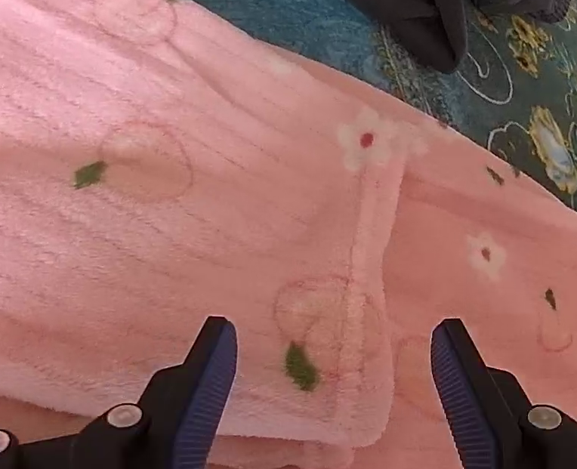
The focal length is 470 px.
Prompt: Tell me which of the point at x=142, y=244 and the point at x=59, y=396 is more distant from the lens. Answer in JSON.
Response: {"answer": "point at x=142, y=244"}

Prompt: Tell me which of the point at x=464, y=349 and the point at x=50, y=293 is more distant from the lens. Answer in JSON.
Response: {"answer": "point at x=50, y=293"}

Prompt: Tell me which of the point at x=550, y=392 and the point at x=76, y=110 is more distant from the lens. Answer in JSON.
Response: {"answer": "point at x=550, y=392"}

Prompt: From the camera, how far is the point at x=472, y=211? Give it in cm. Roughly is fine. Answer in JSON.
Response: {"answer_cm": 25}

